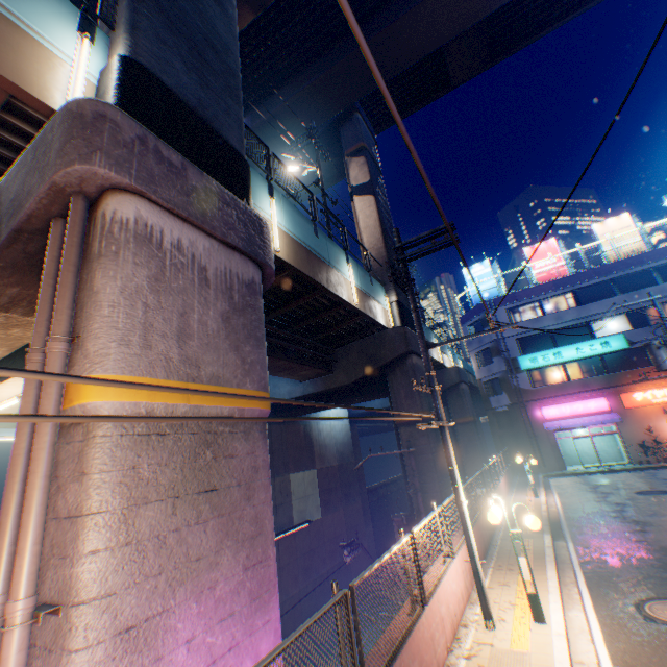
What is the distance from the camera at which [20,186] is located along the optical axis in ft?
17.1

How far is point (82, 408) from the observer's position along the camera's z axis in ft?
12.8

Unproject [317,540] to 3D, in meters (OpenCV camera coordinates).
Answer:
(-1.02, 13.08, 21.09)

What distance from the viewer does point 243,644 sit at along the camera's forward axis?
14.9 feet

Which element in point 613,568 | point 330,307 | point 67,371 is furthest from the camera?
point 330,307

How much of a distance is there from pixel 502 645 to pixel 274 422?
52.5 feet

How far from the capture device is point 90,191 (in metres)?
4.80

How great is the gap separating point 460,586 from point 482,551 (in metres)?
3.48

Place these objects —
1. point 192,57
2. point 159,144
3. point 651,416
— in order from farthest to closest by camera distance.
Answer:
1. point 651,416
2. point 192,57
3. point 159,144

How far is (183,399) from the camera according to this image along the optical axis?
476 centimetres

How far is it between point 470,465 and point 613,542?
1558 cm

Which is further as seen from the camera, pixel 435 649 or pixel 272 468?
pixel 272 468

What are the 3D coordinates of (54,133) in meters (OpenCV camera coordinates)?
(-4.10, -2.93, 4.90)

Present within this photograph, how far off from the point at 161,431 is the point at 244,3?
2050cm

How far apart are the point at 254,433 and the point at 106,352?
270 cm

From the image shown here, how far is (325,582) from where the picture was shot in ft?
67.8

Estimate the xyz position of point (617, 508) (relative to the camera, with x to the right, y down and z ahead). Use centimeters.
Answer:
(1275, 784, 1498)

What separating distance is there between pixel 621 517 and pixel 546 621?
10069 millimetres

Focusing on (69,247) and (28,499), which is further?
(69,247)

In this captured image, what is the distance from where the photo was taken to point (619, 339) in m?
26.8

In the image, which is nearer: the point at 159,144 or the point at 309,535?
the point at 159,144

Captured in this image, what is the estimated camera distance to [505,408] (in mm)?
30359

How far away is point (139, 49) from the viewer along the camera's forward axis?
612 centimetres
